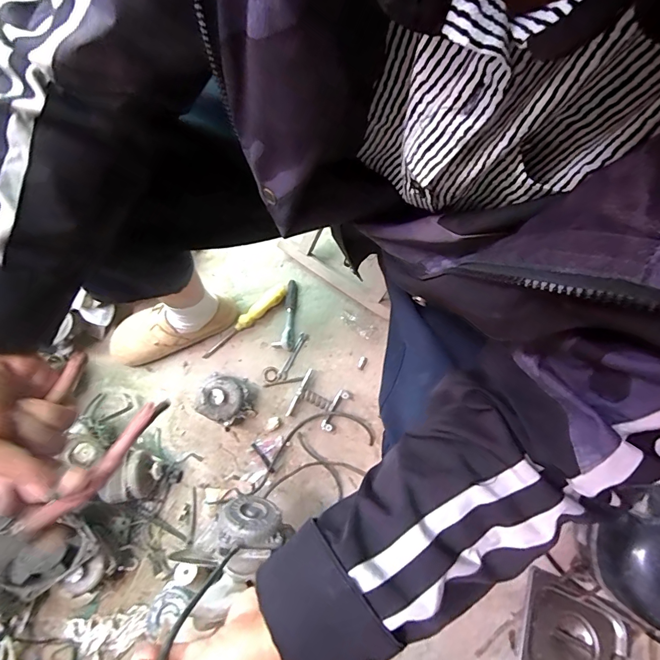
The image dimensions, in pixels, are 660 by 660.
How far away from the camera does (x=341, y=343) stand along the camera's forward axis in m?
0.796

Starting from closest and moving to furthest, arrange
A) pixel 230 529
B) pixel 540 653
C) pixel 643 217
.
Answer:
pixel 643 217 < pixel 230 529 < pixel 540 653

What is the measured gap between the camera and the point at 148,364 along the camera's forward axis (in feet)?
2.566

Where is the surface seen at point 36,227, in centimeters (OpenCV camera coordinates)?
(-20.7, -7.2, 28.3)

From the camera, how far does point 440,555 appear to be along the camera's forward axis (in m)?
0.218

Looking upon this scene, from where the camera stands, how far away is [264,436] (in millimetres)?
755

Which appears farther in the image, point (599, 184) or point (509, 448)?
point (509, 448)

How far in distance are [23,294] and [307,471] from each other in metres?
0.567

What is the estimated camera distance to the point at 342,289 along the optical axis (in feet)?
2.639

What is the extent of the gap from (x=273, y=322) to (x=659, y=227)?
28.30 inches

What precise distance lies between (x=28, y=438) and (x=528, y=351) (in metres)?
0.344

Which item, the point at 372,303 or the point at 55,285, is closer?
the point at 55,285

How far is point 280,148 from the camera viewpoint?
206mm

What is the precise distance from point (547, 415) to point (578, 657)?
2.200 ft

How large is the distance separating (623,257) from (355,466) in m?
0.658

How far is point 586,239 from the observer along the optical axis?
15.4 cm

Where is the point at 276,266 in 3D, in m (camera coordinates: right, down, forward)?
(-0.112, -0.134, 0.848)

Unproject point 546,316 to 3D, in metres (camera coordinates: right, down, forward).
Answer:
(0.102, -0.006, 0.189)

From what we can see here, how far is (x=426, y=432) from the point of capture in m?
0.273

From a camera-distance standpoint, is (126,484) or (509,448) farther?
(126,484)

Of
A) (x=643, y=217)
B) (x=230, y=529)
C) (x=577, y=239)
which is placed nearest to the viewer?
(x=643, y=217)

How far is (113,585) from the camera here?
26.78 inches

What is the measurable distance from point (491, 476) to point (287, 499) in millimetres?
564
